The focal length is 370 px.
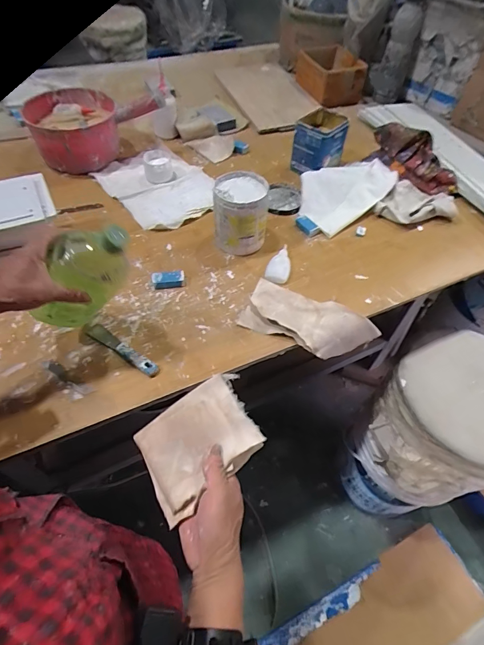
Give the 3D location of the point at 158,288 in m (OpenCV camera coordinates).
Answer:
(-0.144, -0.059, 0.638)

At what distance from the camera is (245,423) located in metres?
0.386

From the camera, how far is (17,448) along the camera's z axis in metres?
0.481

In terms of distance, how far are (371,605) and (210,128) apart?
1241mm

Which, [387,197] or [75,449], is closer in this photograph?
[387,197]

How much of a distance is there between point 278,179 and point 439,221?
0.366m

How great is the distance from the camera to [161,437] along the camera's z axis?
42.2 centimetres

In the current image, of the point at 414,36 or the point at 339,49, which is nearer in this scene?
the point at 414,36

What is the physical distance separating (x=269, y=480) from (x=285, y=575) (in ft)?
0.849

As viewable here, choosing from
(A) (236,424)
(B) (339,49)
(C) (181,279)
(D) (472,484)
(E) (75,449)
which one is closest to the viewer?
(A) (236,424)

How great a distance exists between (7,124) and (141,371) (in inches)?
30.59

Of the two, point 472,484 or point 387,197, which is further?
point 387,197

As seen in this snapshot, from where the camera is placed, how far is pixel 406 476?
0.777m

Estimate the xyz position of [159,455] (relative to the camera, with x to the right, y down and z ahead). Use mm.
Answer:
(-91, 147, 410)

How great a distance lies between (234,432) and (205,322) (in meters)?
0.250

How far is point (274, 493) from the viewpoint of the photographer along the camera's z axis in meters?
1.176

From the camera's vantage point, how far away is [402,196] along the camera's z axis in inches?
32.23

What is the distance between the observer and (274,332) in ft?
1.962

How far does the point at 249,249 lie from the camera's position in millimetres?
706

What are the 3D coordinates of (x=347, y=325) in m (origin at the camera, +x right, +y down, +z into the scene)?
(0.175, 0.005, 0.617)

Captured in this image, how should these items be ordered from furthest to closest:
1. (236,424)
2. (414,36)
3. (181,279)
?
(414,36), (181,279), (236,424)

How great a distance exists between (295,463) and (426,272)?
80.0 centimetres

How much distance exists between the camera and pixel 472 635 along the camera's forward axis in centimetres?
83.3
